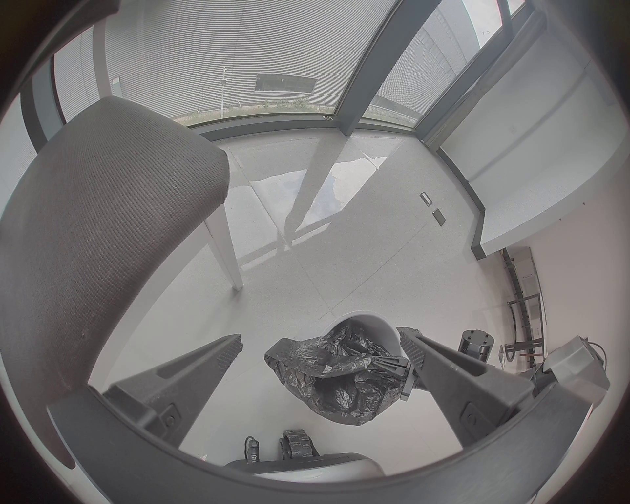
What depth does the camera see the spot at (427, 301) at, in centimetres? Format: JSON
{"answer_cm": 73.1}
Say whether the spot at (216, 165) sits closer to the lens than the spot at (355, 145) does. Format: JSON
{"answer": true}
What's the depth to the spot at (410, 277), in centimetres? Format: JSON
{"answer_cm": 74.6}
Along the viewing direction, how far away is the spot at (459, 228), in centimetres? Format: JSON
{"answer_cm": 118.6}
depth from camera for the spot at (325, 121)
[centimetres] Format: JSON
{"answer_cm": 91.4}
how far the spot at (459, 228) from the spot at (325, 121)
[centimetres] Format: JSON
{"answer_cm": 136.0}
